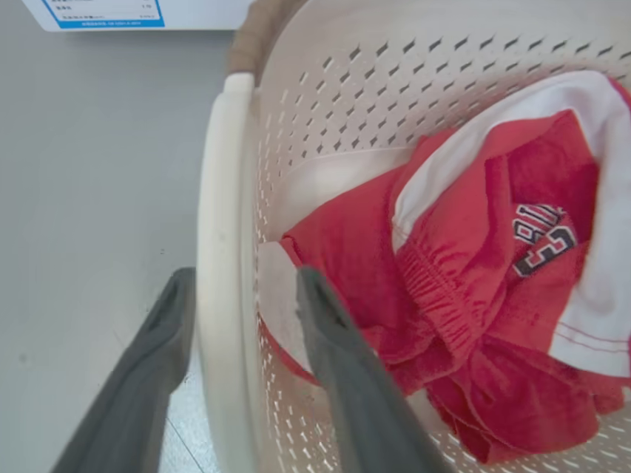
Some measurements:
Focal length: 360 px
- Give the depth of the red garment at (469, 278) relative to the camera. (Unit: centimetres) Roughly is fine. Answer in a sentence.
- From the lens, the red garment at (469, 278) is about 17 cm away.
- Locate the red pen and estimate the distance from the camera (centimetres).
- I can't find the red pen in this picture.
